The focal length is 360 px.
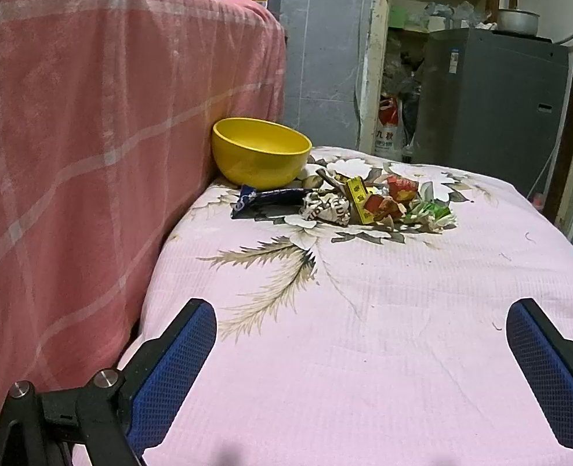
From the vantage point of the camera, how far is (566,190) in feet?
2.896

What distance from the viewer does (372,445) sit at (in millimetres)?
173

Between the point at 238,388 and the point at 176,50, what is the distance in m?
0.276

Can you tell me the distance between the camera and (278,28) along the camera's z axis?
0.608 meters

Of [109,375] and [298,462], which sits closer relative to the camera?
[109,375]

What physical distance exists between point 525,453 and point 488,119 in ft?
4.220

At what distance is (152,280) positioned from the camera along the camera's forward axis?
0.320 meters

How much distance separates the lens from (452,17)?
5.662 ft

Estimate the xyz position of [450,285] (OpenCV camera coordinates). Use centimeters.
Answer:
(14.1, 4.9, 28.5)

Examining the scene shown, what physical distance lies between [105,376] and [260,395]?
5.71 inches

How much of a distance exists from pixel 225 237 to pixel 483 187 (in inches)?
14.26

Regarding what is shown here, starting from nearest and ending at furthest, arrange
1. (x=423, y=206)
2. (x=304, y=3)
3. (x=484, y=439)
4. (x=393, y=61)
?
(x=484, y=439) < (x=423, y=206) < (x=304, y=3) < (x=393, y=61)

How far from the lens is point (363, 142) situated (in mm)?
904

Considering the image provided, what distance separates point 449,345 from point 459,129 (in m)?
1.162

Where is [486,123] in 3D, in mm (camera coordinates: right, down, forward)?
(741, -408, 1132)

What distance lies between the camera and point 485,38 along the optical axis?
0.986m

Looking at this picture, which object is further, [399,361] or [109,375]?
[399,361]

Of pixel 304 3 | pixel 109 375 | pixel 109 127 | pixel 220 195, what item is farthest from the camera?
pixel 304 3

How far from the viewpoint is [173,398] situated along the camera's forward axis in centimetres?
9.1

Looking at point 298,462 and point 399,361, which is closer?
point 298,462

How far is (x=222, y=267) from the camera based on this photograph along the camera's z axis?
305mm

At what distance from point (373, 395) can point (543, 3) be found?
6.209ft

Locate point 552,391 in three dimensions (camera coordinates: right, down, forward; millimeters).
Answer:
(67, 45, 68)
